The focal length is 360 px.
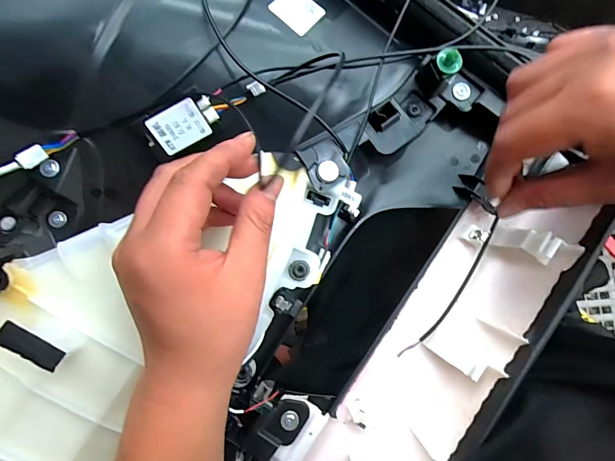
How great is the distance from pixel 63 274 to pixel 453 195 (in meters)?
0.294

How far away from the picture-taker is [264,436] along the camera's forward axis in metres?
0.269

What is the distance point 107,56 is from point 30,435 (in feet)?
0.891

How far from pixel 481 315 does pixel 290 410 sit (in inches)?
6.39

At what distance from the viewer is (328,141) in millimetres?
268

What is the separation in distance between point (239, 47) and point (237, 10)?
0.032m

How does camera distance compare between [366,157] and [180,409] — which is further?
[366,157]

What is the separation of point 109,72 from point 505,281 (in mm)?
335

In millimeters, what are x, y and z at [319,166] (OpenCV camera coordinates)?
(8, -46, 261)

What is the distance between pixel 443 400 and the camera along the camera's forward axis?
0.260 metres

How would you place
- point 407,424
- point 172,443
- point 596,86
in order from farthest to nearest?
point 407,424 → point 172,443 → point 596,86

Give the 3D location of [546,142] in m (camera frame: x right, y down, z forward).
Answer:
(0.119, -0.044, 0.181)

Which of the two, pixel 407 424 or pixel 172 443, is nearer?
pixel 172 443

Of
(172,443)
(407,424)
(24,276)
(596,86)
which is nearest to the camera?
(596,86)

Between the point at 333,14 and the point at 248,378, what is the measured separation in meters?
0.303

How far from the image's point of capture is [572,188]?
0.660ft

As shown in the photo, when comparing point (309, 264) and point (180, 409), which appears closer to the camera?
point (180, 409)

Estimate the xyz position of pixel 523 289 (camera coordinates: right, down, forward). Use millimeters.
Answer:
(159, 44, 266)

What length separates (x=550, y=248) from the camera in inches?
9.60

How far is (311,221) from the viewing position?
0.271 m

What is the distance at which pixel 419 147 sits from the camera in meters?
0.306

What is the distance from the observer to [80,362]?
0.254 metres

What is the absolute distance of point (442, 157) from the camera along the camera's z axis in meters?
0.301
